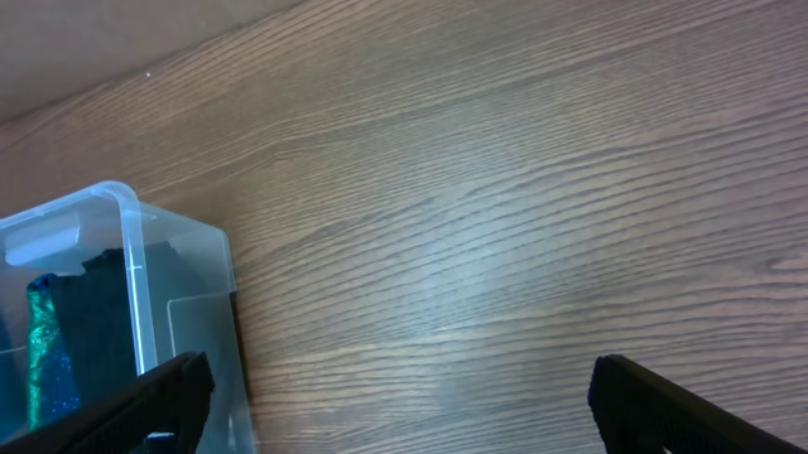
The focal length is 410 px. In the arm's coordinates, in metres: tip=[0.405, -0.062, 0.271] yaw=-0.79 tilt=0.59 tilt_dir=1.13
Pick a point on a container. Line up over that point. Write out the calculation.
Container: pixel (96, 221)
Going straight down, the gripper lands at: (472, 303)
Error right in the picture ~ -0.312 m
Error up in the picture ~ 0.069 m
Picture right, in the arm's axes = (cos(yaw), sin(yaw)) = (cos(-0.79), sin(-0.79)) = (0.704, -0.710)
Picture up, in the arm's axes = (-sin(yaw), cos(yaw)) = (0.710, 0.704)
Move = error right * picture right + error up * picture up = -0.312 * (0.704, -0.710) + 0.069 * (0.710, 0.704) = (-0.171, 0.270) m
Goal = tip + move = (0.405, -0.062) + (-0.171, 0.270) = (0.234, 0.208) m
Length of the move = sqrt((-0.171)**2 + 0.270**2) = 0.320 m
Lined up to begin with (within 0.02 m)? 0.320 >= 0.02, so no
